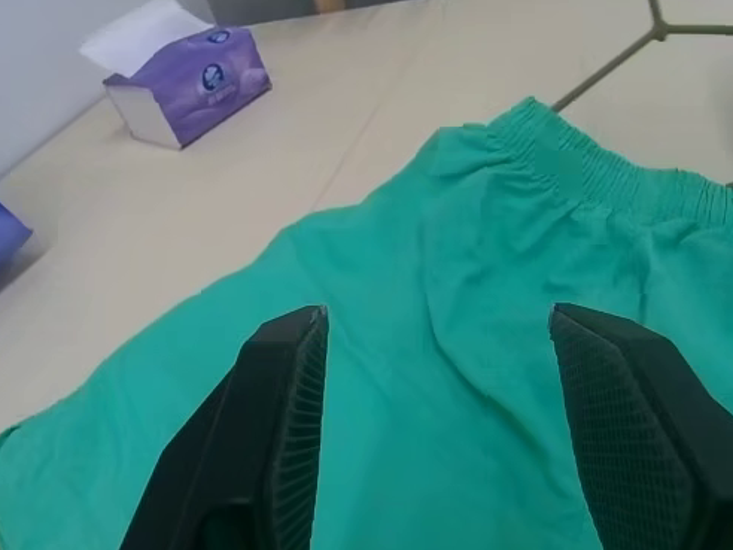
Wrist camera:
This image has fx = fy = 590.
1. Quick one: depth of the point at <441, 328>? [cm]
approx. 25.3 centimeters
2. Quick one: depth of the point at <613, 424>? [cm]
approx. 7.6 centimeters
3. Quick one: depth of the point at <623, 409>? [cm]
approx. 7.3 centimeters
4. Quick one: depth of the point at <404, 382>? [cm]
approx. 24.3 centimeters
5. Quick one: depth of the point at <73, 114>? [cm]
approx. 67.2 centimeters
